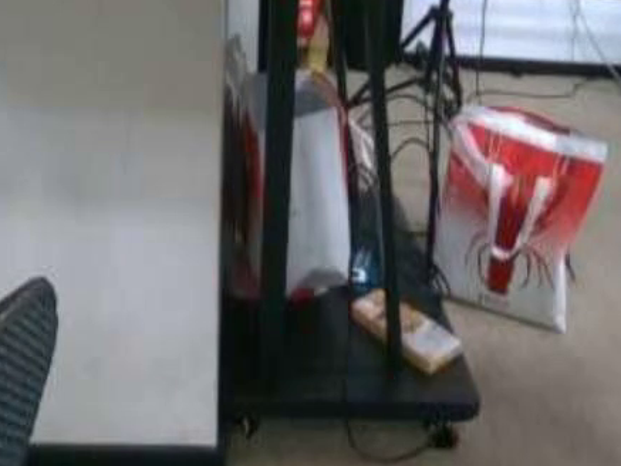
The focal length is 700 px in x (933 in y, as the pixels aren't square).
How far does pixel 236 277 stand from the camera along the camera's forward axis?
124.6 centimetres

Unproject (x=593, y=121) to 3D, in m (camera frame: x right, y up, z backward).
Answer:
(1.043, 0.308, -2.591)

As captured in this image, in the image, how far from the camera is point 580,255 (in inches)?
67.74

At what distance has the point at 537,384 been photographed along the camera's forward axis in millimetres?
1297

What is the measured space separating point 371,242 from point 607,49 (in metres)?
2.070

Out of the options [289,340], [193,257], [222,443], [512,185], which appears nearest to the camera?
[193,257]

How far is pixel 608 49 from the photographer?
3.044 metres

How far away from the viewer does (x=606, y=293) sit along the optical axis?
1.593 meters

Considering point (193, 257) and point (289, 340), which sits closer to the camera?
point (193, 257)

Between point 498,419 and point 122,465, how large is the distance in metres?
0.630

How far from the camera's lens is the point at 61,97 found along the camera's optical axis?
82.3cm

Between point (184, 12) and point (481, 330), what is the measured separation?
33.50 inches

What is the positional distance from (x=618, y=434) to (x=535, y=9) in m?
2.033

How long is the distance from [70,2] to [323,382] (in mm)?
582

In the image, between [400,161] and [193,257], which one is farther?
[400,161]

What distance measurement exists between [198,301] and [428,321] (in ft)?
1.510

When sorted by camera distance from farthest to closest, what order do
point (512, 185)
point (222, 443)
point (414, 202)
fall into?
point (414, 202)
point (512, 185)
point (222, 443)

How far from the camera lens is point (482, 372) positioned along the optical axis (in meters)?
1.302

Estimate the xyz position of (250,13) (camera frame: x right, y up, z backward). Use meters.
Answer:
(-0.109, 0.298, -1.247)

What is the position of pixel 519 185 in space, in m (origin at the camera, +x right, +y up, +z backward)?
(0.406, 0.069, -1.364)

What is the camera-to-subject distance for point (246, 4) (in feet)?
4.070

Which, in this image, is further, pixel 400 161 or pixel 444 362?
pixel 400 161

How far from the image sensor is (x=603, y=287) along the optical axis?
1.604 meters
